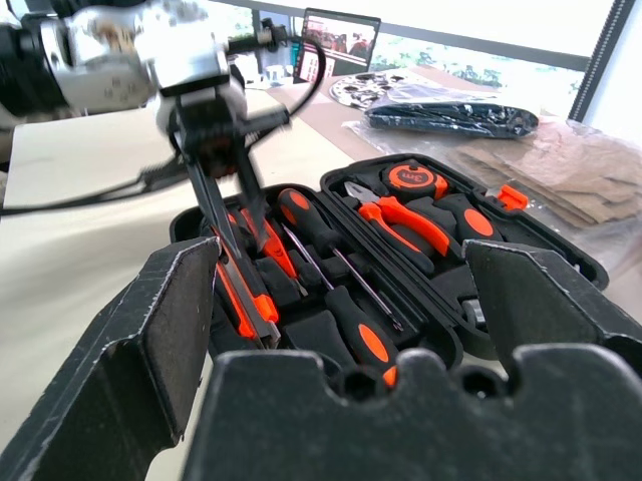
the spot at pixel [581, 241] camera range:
36.7 cm
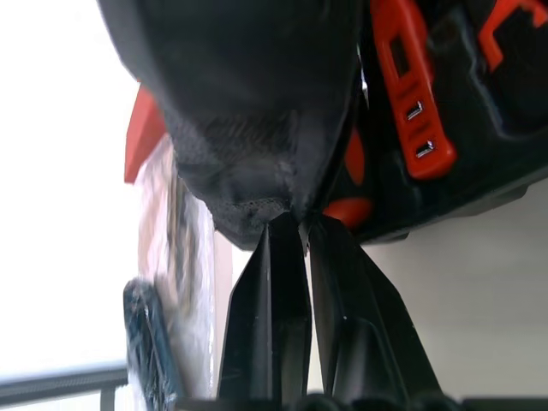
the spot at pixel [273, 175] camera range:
9.3 cm
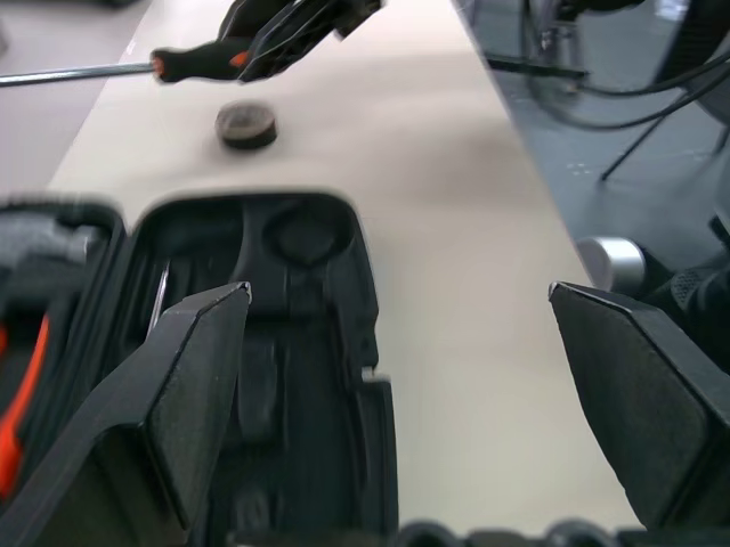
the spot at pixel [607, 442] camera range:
8.1 cm
